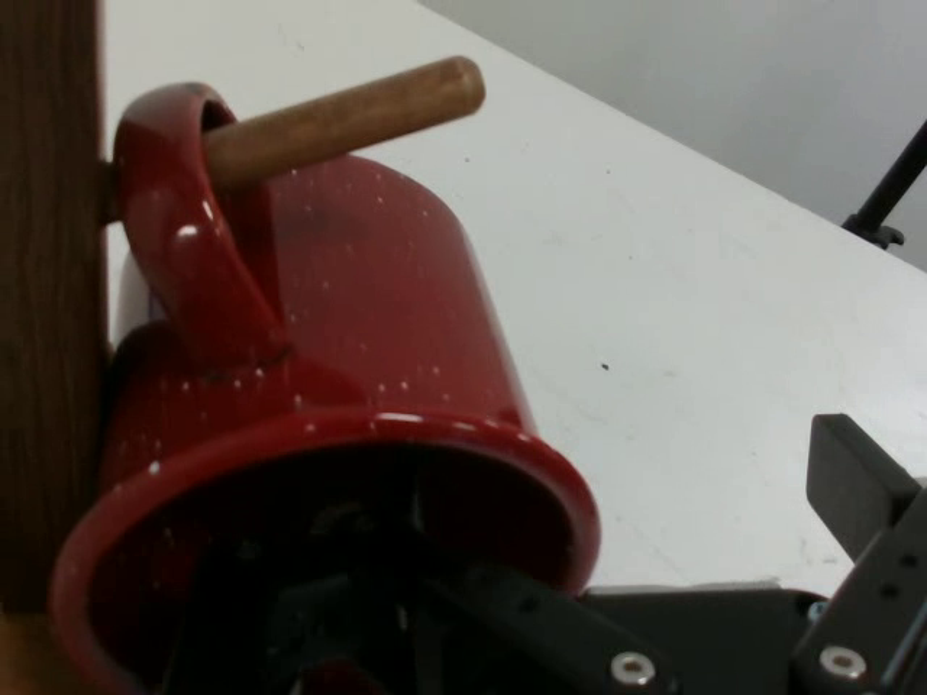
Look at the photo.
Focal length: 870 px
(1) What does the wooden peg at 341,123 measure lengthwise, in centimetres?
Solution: around 4.5 centimetres
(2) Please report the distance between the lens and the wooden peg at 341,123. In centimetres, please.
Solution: 13.6 centimetres or so.
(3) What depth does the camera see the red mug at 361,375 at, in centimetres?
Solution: 14.1 centimetres or so.
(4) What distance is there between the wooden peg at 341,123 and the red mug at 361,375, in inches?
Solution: They're about 1.6 inches apart.
